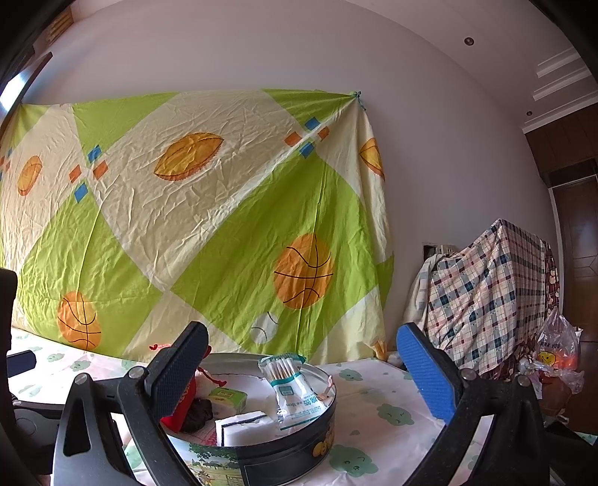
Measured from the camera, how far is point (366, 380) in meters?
0.40

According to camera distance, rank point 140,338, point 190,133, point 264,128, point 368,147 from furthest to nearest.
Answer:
1. point 368,147
2. point 264,128
3. point 190,133
4. point 140,338

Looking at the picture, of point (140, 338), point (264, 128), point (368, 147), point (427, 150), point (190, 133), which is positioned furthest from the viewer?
point (427, 150)

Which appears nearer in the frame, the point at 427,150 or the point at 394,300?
the point at 394,300

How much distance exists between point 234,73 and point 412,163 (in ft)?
2.01

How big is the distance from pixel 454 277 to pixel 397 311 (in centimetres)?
18.9

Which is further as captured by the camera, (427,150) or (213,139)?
(427,150)

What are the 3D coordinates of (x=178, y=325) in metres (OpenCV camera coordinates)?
(-0.262, 0.145, 0.424)

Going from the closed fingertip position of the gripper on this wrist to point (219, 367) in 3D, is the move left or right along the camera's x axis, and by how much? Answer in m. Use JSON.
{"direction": "left", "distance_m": 0.150}

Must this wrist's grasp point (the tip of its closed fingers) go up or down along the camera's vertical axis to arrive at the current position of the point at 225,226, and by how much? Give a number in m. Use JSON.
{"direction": "up", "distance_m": 0.099}

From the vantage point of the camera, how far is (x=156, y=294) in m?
0.40

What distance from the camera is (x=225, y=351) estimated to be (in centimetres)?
44.5

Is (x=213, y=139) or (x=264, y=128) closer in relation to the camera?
(x=213, y=139)

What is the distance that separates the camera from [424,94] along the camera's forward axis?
2.245 ft

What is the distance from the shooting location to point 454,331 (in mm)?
485

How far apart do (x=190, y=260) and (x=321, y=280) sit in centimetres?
28.5

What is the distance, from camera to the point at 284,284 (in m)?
0.48

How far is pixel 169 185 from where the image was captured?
408mm

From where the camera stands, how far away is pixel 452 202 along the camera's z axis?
2.289ft

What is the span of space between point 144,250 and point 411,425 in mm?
553

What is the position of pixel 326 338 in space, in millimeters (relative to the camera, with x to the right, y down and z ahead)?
(57, 187, 504)

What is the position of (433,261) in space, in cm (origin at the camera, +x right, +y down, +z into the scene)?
(36.8, 1.2, 56.8)

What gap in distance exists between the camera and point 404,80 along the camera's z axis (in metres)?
0.66

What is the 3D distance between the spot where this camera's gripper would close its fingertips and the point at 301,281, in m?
0.37

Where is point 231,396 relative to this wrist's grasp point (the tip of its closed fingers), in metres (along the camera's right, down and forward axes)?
(-0.100, 0.158, 0.139)

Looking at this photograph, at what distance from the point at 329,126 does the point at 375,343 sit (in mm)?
560

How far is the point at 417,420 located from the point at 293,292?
0.35 metres
